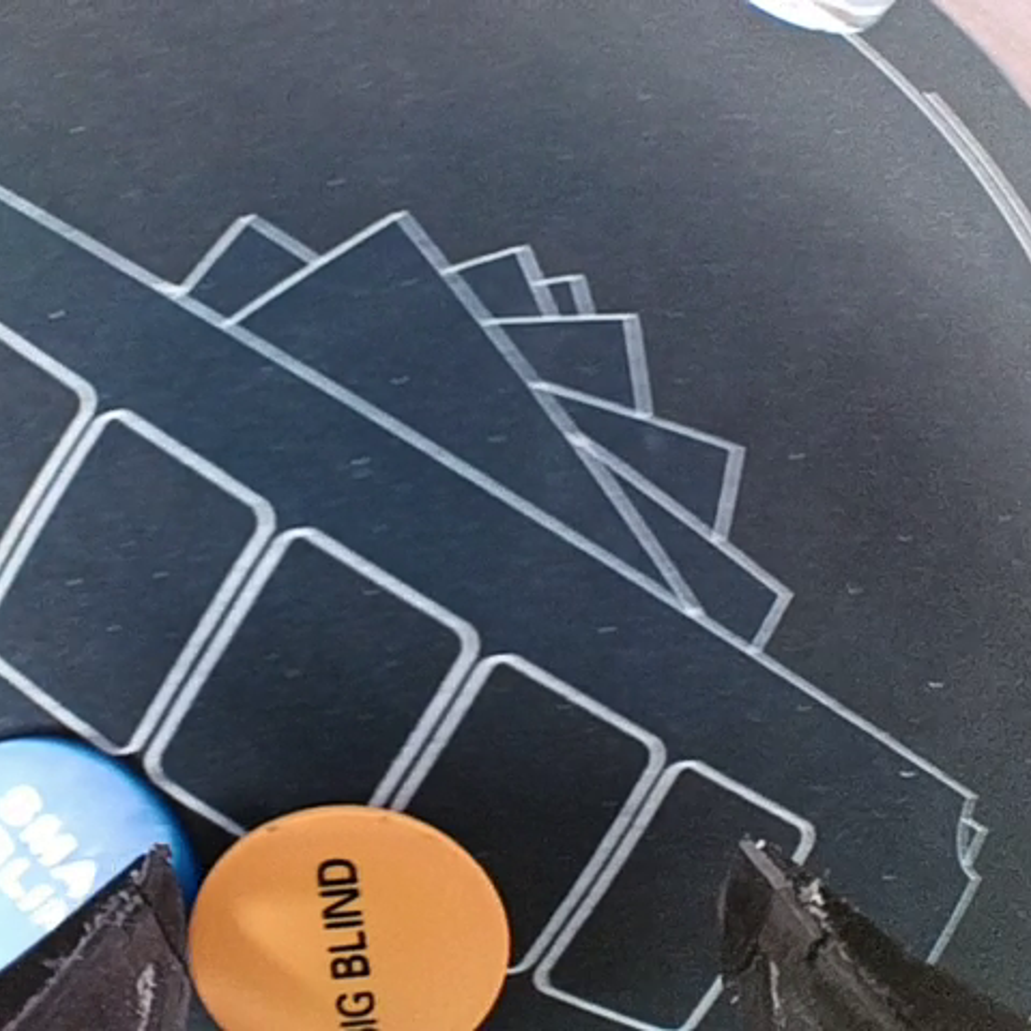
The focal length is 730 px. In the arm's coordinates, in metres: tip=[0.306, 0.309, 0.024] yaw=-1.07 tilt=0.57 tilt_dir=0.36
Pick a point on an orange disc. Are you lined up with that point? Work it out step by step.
Orange disc: at (344, 918)
Where the gripper would land: (458, 890)
Error right in the picture ~ -0.016 m
Error up in the picture ~ -0.005 m
Picture right, in the arm's axes = (cos(yaw), sin(yaw)) = (cos(-1.07), sin(-1.07)) = (0.480, -0.877)
Picture up, in the arm's axes = (-sin(yaw), cos(yaw)) = (0.877, 0.480)
Move = error right * picture right + error up * picture up = -0.016 * (0.480, -0.877) + (-0.005) * (0.877, 0.480) = (-0.012, 0.012) m
Goal = tip + move = (0.306, 0.309) + (-0.012, 0.012) = (0.294, 0.321) m
Distance to move = sqrt((-0.012)**2 + 0.012**2) = 0.017 m
Lined up (within 0.02 m)? 0.017 < 0.02, so yes
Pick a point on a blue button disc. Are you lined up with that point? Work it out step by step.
Blue button disc: at (35, 821)
Where the gripper would land: (458, 890)
Error right in the picture ~ -0.066 m
Error up in the picture ~ 0.007 m
Picture right, in the arm's axes = (cos(yaw), sin(yaw)) = (cos(-1.07), sin(-1.07)) = (0.480, -0.877)
Picture up, in the arm's axes = (-sin(yaw), cos(yaw)) = (0.877, 0.480)
Move = error right * picture right + error up * picture up = -0.066 * (0.480, -0.877) + 0.007 * (0.877, 0.480) = (-0.026, 0.061) m
Goal = tip + move = (0.306, 0.309) + (-0.026, 0.061) = (0.280, 0.370) m
Distance to move = sqrt((-0.026)**2 + 0.061**2) = 0.066 m
Lined up (within 0.02 m)? 0.066 >= 0.02, so no
